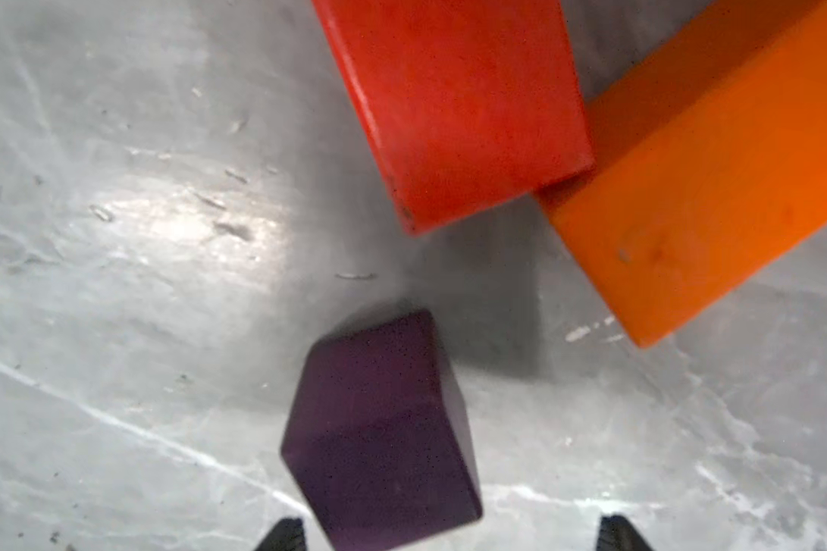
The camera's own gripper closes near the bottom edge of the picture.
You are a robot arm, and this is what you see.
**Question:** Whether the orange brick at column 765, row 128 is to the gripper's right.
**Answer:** Yep.

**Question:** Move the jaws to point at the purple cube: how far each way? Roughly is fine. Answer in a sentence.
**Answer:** The move is 1 centimeter left and 2 centimeters up.

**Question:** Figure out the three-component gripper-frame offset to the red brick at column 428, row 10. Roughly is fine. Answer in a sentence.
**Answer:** It needs 0 centimeters left, 9 centimeters up and 1 centimeter forward.

